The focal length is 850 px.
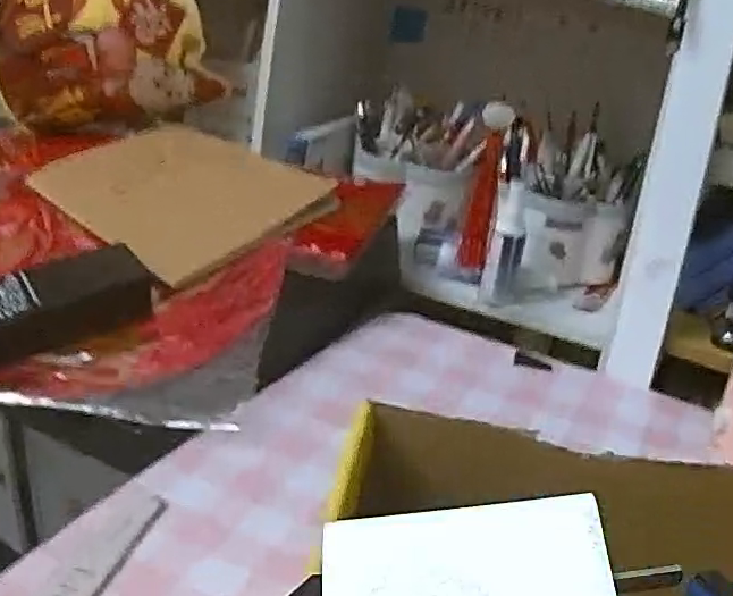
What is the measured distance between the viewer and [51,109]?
852mm

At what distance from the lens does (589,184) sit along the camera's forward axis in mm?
848

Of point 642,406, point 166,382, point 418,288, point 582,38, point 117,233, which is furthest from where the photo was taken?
point 582,38

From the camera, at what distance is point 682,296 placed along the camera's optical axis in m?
0.712

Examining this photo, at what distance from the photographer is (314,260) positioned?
0.678m

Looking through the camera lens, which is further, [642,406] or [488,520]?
[642,406]

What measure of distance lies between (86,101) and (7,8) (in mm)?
140

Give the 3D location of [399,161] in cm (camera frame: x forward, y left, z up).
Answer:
(88.8, -3.3, 14.4)

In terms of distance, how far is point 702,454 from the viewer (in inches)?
22.67

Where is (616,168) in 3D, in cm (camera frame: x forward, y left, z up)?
(86.0, -25.9, 14.0)

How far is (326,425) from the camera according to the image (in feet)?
1.838

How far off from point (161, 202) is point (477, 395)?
32.6 centimetres

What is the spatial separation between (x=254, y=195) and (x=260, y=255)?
3.39 inches

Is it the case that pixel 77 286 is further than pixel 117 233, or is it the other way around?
pixel 117 233

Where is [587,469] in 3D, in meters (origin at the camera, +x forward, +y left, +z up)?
(0.349, -0.094, -0.073)

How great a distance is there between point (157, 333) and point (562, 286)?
0.420m

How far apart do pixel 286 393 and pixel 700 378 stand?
0.357m

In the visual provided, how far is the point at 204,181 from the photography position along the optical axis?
2.500 feet

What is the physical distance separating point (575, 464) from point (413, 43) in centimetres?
76.2

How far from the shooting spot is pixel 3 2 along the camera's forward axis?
0.810 meters

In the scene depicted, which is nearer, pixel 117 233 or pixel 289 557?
pixel 289 557

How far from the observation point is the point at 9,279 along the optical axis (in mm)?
587

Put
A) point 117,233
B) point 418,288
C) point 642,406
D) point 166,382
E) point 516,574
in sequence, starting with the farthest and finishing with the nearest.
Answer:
point 418,288
point 117,233
point 642,406
point 166,382
point 516,574
